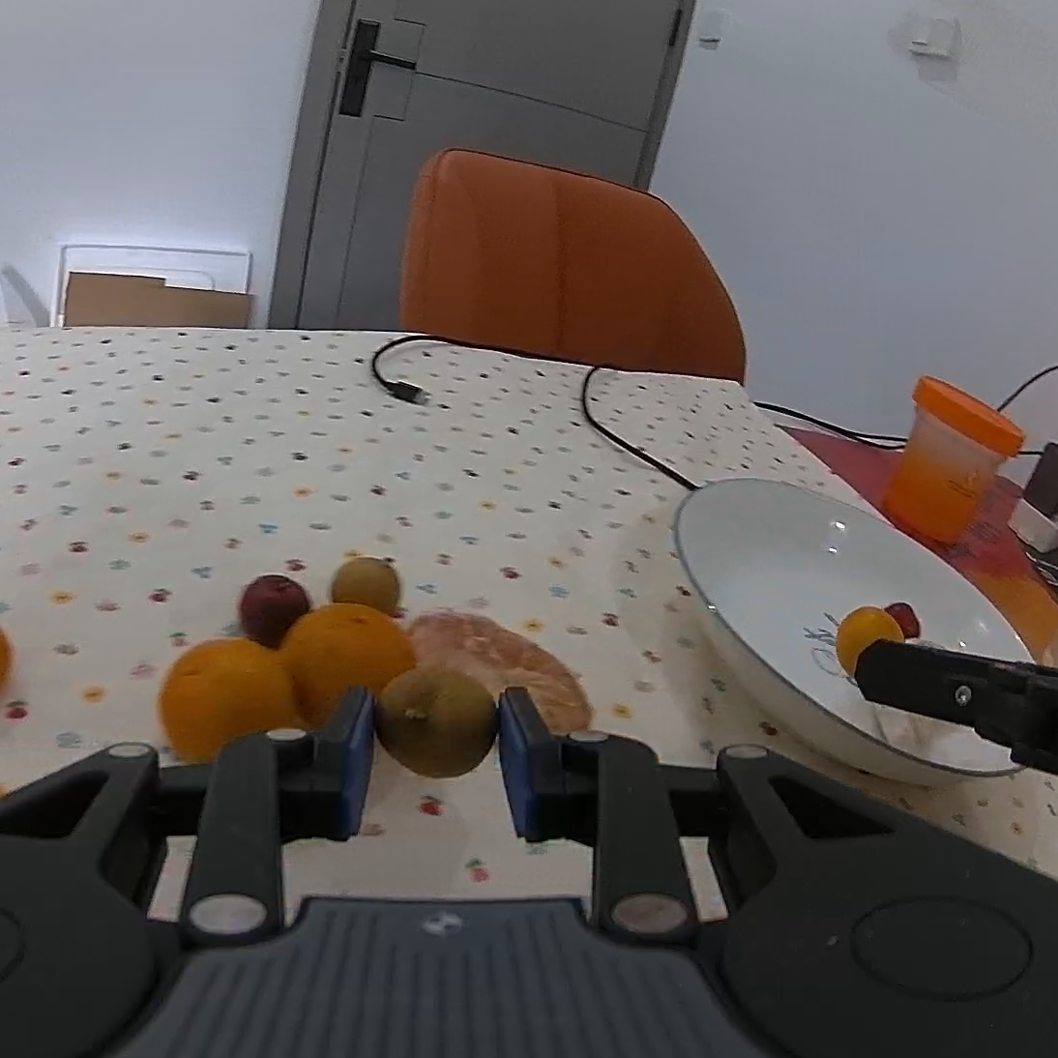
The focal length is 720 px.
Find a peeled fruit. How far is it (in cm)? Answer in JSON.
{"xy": [497, 662], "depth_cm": 23.4}
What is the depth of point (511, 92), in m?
1.47
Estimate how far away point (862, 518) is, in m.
0.36
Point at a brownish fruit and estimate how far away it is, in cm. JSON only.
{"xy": [364, 582], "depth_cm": 25.3}
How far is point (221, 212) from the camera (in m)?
1.50
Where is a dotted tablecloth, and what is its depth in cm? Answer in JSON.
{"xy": [159, 488], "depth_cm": 30.9}
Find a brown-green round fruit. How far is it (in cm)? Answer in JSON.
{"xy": [434, 722], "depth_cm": 13.9}
